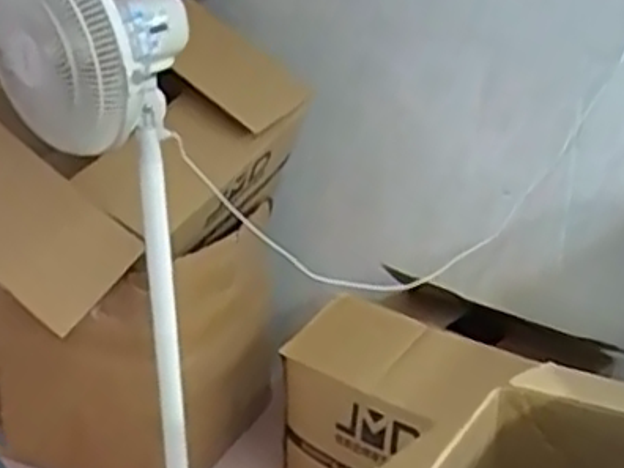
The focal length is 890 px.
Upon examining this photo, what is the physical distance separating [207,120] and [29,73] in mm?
501

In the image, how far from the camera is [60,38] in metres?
1.131

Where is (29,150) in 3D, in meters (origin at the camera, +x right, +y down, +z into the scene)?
(-0.491, -0.145, 1.540)

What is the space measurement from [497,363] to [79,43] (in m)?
0.919

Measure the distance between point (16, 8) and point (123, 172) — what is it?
1.049ft

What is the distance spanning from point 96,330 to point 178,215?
0.447 metres

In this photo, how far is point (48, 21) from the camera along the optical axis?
113.0cm

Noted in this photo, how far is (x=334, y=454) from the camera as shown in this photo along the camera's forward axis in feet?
5.392

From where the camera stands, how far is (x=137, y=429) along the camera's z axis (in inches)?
67.78

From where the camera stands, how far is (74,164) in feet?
4.678

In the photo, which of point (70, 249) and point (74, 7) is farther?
point (70, 249)

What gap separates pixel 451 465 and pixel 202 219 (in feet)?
2.986

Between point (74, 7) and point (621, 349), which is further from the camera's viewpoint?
point (621, 349)

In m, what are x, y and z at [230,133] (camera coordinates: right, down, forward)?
(-0.151, -0.187, 1.662)

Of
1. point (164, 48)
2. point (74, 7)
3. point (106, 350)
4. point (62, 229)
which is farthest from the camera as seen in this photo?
point (106, 350)

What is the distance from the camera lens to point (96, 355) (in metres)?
1.751

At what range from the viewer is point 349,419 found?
62.77 inches

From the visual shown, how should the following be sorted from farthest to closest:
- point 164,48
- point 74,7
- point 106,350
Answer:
point 106,350 → point 164,48 → point 74,7

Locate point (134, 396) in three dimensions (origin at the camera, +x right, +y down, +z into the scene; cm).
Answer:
(-34.7, 31.8, 172.6)

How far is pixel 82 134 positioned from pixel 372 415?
0.707 meters

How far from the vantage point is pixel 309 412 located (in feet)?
5.475

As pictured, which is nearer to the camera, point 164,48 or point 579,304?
point 164,48

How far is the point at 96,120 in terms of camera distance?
45.63 inches
